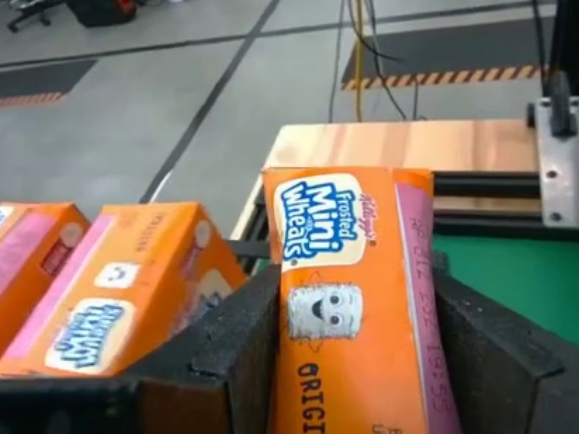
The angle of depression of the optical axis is 46 degrees.
